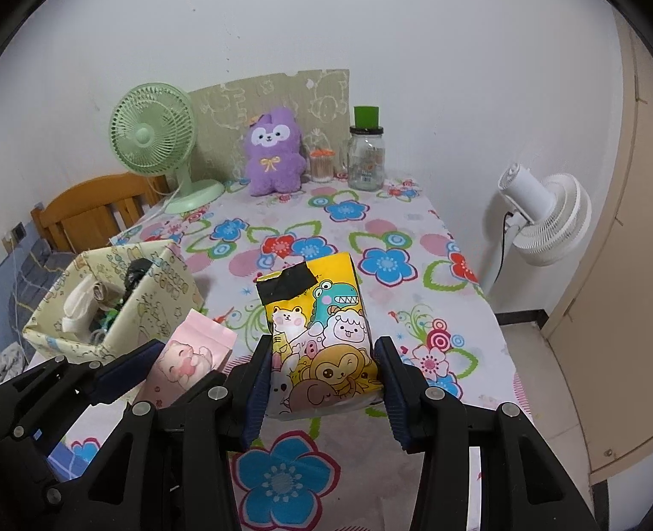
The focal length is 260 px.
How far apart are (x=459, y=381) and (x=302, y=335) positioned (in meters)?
0.190

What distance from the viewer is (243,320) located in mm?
288

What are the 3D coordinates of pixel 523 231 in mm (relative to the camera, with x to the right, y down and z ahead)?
(543, -99, 574)

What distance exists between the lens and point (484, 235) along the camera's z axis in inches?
30.57

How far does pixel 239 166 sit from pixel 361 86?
395mm

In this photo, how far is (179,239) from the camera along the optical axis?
0.451 meters

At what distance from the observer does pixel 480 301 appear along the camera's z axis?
29.0cm

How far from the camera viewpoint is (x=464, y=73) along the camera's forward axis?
1.572 feet

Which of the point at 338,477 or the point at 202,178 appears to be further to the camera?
the point at 202,178

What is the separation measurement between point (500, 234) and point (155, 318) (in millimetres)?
961

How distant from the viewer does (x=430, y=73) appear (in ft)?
1.628

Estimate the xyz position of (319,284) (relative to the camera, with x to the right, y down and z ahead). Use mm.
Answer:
(-3, 9, 122)

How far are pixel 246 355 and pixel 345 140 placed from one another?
1.906 ft

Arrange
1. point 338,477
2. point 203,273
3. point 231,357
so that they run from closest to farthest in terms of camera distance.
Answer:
point 338,477 < point 231,357 < point 203,273

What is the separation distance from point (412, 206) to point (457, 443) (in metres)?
0.496

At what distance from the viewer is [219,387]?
0.253 feet

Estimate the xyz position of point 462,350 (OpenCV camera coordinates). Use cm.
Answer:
(14.3, 8.7, 23.8)

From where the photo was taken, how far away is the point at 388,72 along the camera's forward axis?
51.0cm

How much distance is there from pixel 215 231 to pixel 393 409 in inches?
18.08

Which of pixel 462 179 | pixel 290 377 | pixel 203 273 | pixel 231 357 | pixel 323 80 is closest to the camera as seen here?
pixel 290 377

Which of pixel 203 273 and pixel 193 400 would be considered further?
pixel 203 273

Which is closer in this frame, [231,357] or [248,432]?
[248,432]

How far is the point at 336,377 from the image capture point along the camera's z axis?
0.307 feet
